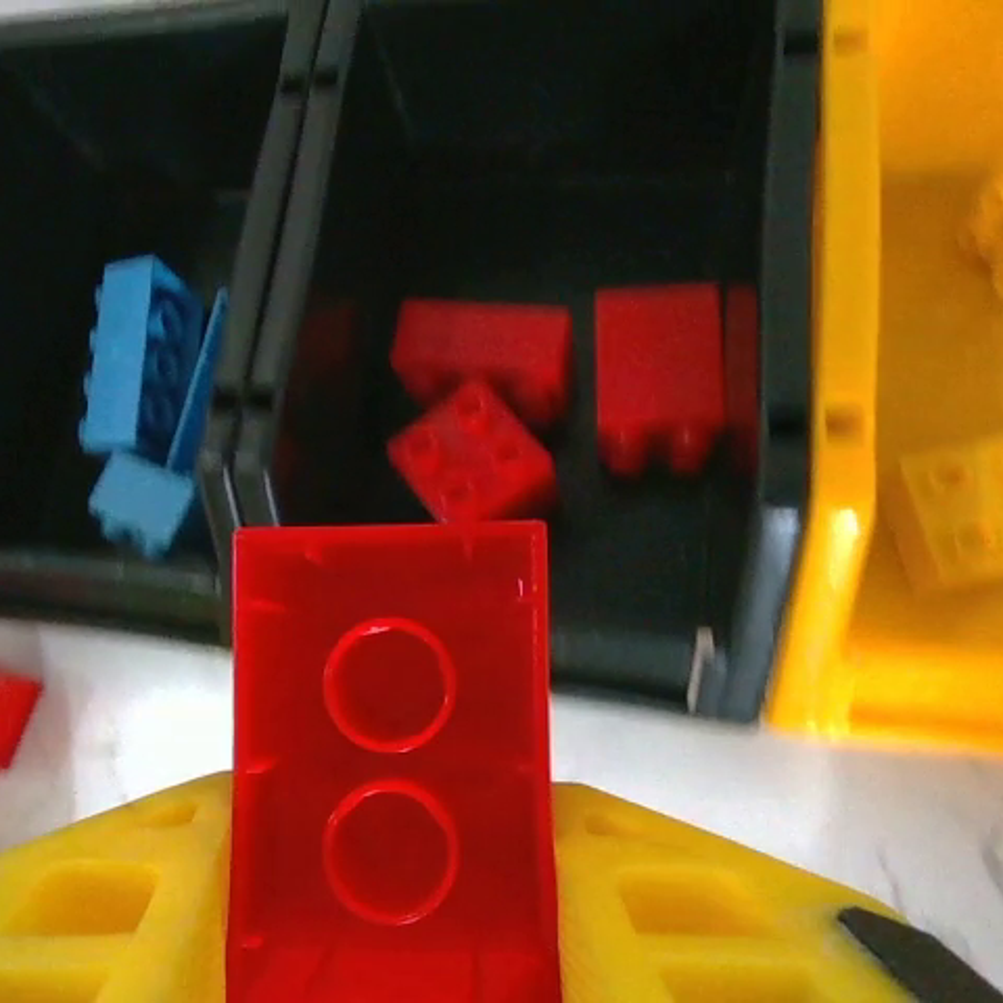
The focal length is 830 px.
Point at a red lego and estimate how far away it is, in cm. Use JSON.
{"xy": [395, 866], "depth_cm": 8.0}
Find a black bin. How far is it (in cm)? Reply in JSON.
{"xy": [103, 136], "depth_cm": 28.3}
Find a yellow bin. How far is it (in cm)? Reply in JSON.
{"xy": [939, 88], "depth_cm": 21.0}
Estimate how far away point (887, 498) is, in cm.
21.0
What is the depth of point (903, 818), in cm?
20.1
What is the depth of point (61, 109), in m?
0.271
